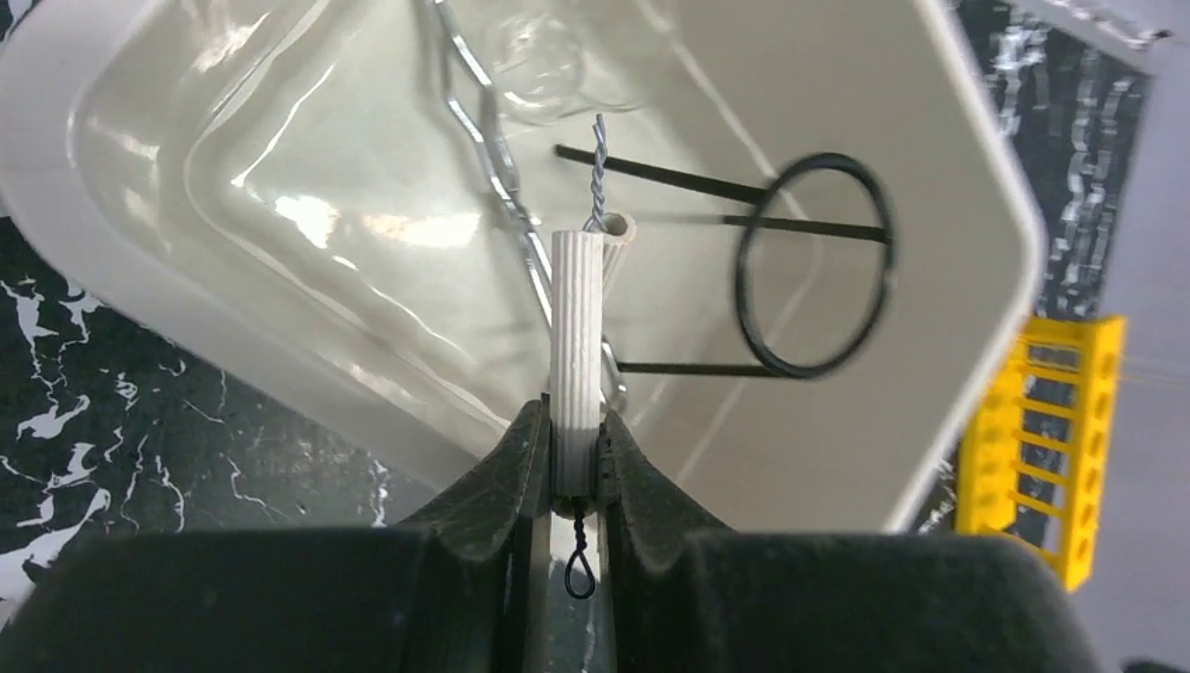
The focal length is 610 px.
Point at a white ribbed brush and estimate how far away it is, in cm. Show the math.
Pixel: (578, 323)
Edge pixels: (576, 230), (576, 497)
Size in the image = 497 - 230 = 267 px
Actual size ≈ 5.4 cm
Distance from the camera = focal length × actual size / size in the image = 610 × 5.4 / 267 = 12.3 cm
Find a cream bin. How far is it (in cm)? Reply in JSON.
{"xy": [983, 184], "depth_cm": 23.7}
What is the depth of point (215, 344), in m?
0.114
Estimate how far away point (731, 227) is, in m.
0.351
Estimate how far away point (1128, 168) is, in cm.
60.0
